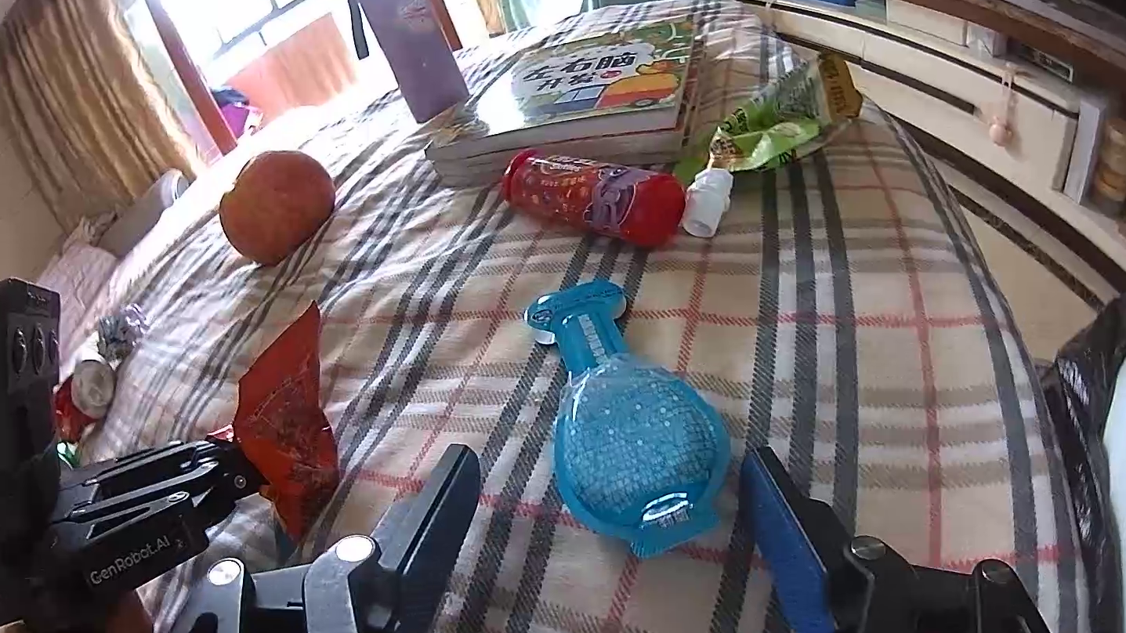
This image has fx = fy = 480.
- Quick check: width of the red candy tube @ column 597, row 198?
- 3.1 centimetres
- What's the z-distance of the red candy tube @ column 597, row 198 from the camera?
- 19.1 centimetres
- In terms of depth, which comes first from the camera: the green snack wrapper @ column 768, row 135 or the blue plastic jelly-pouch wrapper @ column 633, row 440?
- the blue plastic jelly-pouch wrapper
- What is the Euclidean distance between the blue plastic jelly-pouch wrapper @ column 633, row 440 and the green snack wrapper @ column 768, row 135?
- 14.3 centimetres
